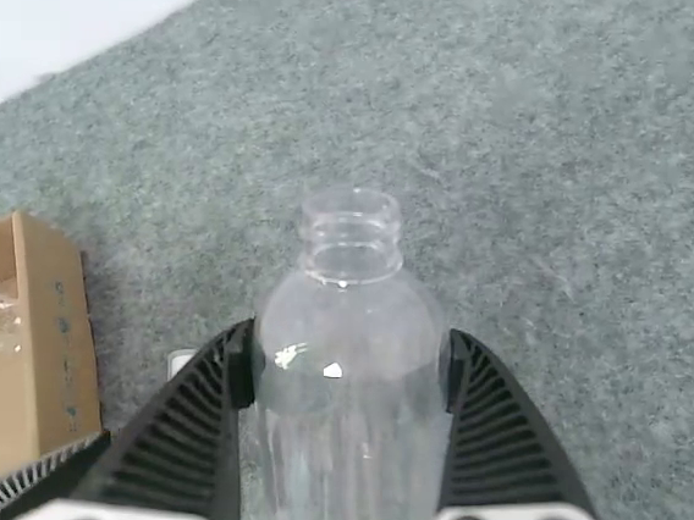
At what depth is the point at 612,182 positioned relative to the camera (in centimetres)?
33.2

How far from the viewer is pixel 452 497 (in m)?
0.086

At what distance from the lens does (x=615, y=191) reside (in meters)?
0.329

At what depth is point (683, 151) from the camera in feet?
1.090

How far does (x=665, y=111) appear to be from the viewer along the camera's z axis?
34.8cm

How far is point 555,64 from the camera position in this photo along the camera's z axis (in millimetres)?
380

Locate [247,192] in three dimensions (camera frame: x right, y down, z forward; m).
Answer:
(-0.067, -0.046, 0.375)

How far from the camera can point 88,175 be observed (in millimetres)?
406

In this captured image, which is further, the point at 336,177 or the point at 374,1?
the point at 374,1

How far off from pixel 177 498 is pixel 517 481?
53 millimetres

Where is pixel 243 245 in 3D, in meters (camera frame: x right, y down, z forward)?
(-0.066, -0.009, 0.356)

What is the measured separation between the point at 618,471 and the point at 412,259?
6.06 inches

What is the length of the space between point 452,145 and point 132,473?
316 millimetres

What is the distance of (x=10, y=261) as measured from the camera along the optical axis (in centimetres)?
34.3

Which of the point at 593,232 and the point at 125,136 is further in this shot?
the point at 125,136

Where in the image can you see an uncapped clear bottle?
[347, 330]

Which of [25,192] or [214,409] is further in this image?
[25,192]

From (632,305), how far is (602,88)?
0.521 ft
